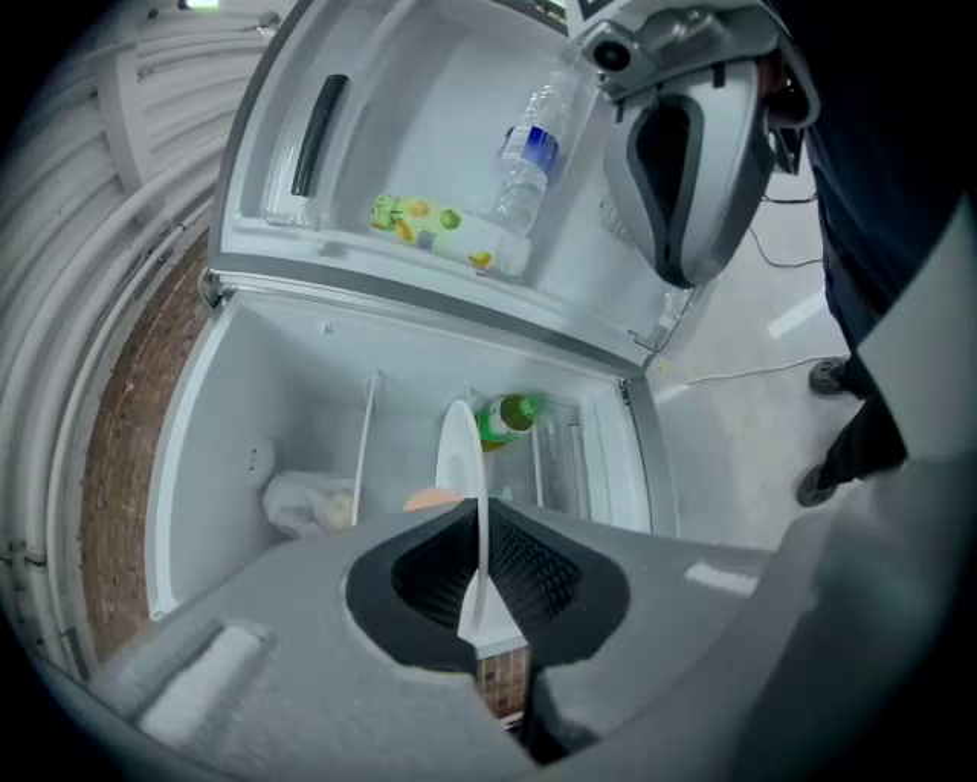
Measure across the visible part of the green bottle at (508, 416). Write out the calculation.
Actual size ≈ 10.3 cm
Endpoints: (500, 398), (519, 437)
Size in the image = √((519 - 500)² + (437 - 398)²) = 43 px
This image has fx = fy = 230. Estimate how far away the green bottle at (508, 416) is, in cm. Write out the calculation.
Depth = focal length × actual size / size in the image = 230 × 10.3 / 43 = 55.1 cm
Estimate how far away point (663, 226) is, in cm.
7.3
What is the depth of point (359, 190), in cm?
19.2
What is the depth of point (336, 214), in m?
0.20
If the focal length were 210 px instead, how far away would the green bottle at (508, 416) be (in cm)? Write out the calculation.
Depth = focal length × actual size / size in the image = 210 × 10.3 / 43 = 50.3 cm
